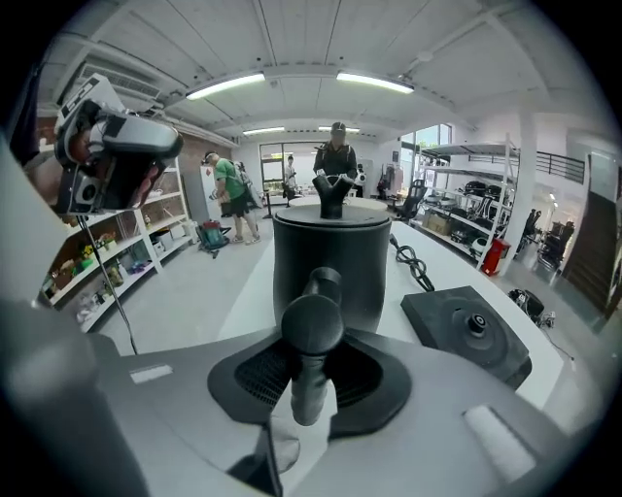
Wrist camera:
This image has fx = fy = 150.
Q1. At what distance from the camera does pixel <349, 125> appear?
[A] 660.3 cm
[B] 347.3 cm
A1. [B]

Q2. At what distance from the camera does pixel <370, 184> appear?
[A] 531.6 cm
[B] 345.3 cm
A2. [A]

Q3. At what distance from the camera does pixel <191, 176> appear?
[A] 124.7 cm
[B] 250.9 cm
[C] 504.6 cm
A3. [B]

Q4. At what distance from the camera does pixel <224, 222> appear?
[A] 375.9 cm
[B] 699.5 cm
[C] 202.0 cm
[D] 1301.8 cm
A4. [A]

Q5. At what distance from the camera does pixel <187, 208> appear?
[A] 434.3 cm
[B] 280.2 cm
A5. [B]

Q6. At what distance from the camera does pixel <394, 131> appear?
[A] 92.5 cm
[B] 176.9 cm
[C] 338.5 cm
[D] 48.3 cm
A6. [C]

